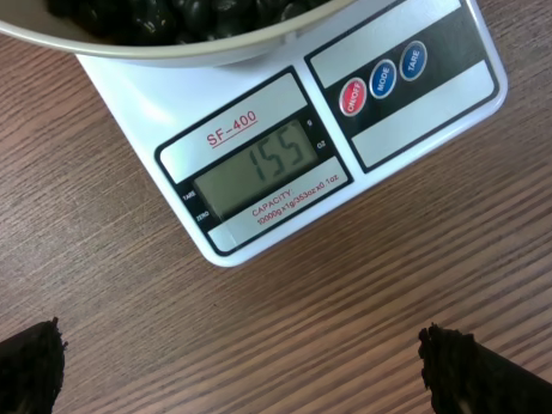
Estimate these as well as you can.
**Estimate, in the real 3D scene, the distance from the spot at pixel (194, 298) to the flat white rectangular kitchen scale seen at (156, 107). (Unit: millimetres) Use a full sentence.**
The straight-line distance between the spot at pixel (194, 298) and the flat white rectangular kitchen scale seen at (156, 107) is 92mm.

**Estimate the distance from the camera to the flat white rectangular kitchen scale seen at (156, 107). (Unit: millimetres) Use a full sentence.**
The estimated depth of the flat white rectangular kitchen scale seen at (156, 107) from the camera is 156mm.

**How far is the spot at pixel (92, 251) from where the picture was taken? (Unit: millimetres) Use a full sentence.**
In this image, the depth of the spot at pixel (92, 251) is roughly 182mm.

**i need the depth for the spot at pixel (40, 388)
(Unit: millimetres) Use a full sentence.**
The distance between the lens and the spot at pixel (40, 388) is 83mm.

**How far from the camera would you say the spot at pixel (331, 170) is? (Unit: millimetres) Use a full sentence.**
Relative to the camera, the spot at pixel (331, 170) sits at a depth of 169mm.

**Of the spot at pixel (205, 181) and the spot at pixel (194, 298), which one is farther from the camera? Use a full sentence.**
Of the spot at pixel (194, 298) and the spot at pixel (205, 181), the more remote from the camera is the spot at pixel (194, 298).

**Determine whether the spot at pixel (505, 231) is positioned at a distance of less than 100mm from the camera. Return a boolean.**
False

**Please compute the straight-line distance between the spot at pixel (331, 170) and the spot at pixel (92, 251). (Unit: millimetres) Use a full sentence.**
The spot at pixel (331, 170) and the spot at pixel (92, 251) are 119mm apart.

